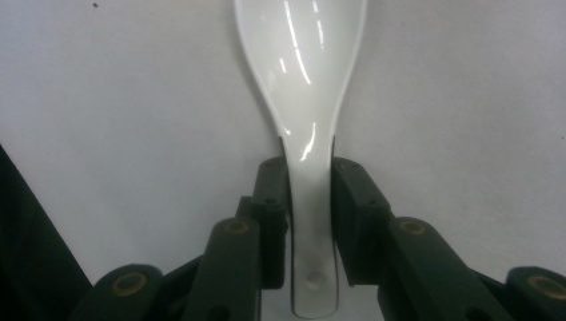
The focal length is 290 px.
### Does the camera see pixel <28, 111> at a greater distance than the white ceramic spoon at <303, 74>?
yes

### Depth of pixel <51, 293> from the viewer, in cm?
about 11.5 centimetres

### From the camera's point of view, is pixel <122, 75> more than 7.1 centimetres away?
yes

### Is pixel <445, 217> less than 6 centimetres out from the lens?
no

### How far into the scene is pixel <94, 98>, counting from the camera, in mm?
about 110 millimetres

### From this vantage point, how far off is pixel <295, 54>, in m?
about 0.088 metres

